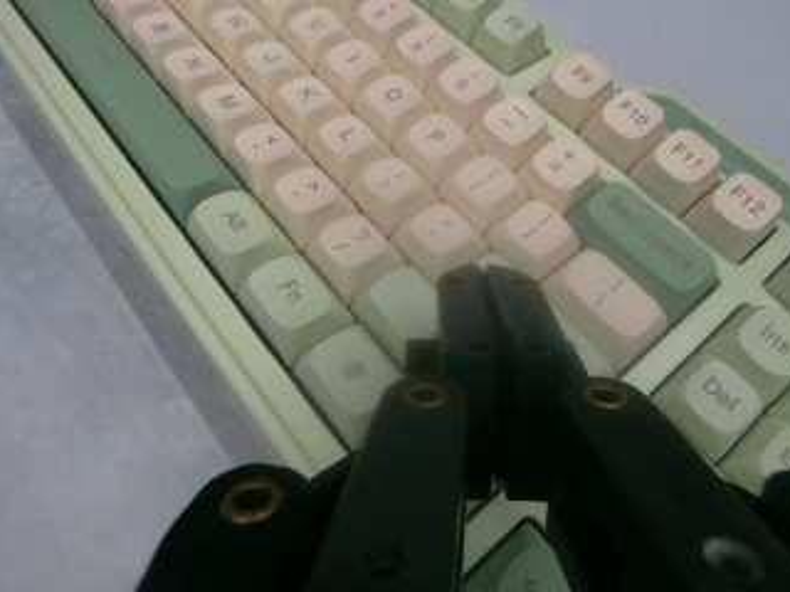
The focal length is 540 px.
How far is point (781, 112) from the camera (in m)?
0.22
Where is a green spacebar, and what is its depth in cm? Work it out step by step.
Pixel: (183, 168)
Edges: (99, 116), (149, 76)
Size in the image = sqrt((149 - 99)**2 + (116 - 76)**2) = 64 px
Real size ~ 1.7 cm
Depth = focal length * real size / size in the image = 540 * 1.7 / 64 = 14.3 cm
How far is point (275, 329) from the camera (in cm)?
11.5
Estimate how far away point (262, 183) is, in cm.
13.3
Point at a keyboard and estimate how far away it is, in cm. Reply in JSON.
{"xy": [329, 149], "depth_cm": 13.9}
